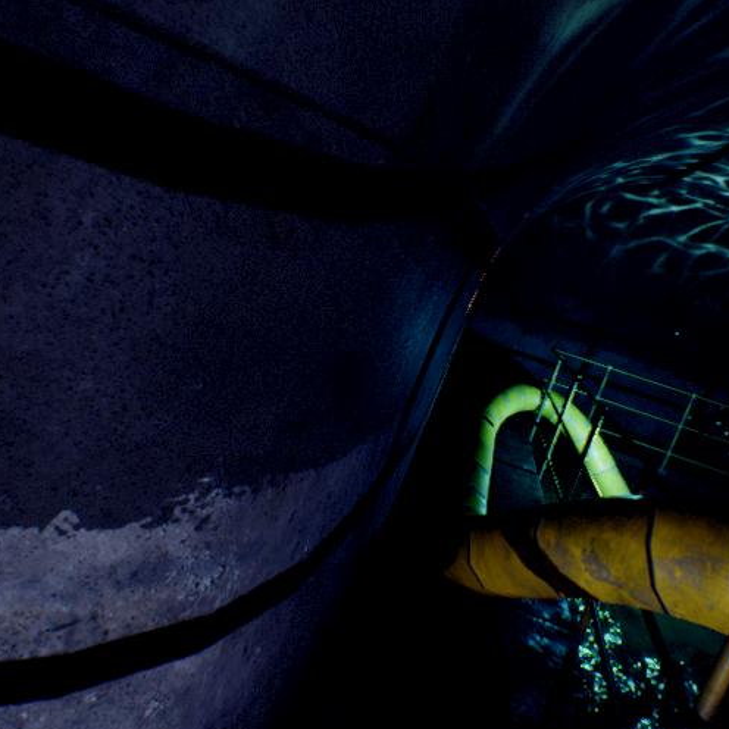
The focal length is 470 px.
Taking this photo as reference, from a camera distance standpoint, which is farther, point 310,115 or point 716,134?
point 716,134

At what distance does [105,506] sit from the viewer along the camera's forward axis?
42.0 inches

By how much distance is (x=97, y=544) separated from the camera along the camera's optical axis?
1.10 metres

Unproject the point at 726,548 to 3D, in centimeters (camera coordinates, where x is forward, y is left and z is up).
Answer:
(159, -124, -63)

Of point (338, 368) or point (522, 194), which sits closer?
point (338, 368)

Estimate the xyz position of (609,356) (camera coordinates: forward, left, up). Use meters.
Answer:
(8.24, -4.43, 0.16)

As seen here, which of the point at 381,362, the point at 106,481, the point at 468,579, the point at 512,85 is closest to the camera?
the point at 106,481

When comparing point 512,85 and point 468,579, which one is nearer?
point 512,85

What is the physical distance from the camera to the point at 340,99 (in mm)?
877

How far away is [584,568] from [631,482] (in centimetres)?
658

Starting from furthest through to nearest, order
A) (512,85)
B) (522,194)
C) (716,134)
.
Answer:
(716,134) → (522,194) → (512,85)

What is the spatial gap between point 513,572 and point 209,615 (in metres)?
1.49

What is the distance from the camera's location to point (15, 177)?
0.76m

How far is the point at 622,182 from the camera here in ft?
19.7

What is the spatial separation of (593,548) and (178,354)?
5.84ft

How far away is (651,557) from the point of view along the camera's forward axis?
5.70 feet

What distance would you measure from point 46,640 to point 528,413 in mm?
7591

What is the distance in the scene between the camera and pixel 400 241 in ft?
4.01

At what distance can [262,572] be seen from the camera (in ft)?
4.82

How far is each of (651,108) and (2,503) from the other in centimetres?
348

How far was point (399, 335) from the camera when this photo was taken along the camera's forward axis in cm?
152

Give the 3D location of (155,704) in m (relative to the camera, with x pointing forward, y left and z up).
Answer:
(1.39, 0.56, -0.91)

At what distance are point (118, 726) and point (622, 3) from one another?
7.60 feet
